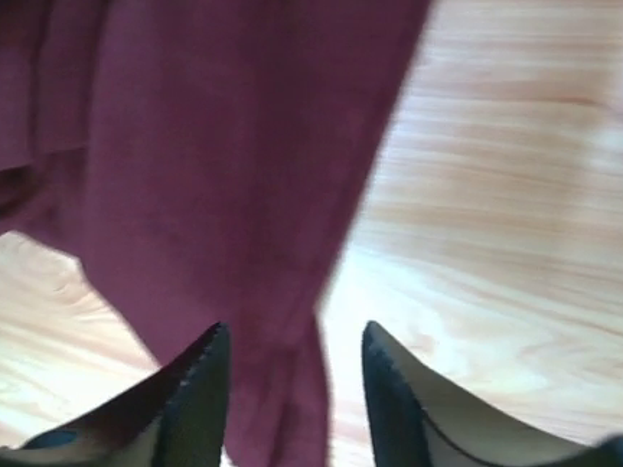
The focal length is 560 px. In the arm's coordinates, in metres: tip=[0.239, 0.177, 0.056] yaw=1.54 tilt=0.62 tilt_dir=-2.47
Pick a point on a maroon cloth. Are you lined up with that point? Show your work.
Maroon cloth: at (157, 98)
Where the gripper would land if lowered straight down: (354, 276)
Gap right in the picture ≈ -0.065 m
Gap up in the picture ≈ 0.055 m
Picture right, in the arm's axes = (cos(yaw), sin(yaw)) = (cos(1.54), sin(1.54)) = (0.031, 1.000)
Picture up, in the arm's axes = (-sin(yaw), cos(yaw)) = (-1.000, 0.031)
Move = gap right · picture right + gap up · picture up = -0.065 · (0.031, 1.000) + 0.055 · (-1.000, 0.031) = (-0.057, -0.063) m
Target = tip + move = (0.239, 0.177) + (-0.057, -0.063) = (0.182, 0.114) m
Distance to move = √((-0.057)² + (-0.063)²) = 0.085 m
Lined up (within 0.02 m)? 0.085 ≥ 0.02, so no
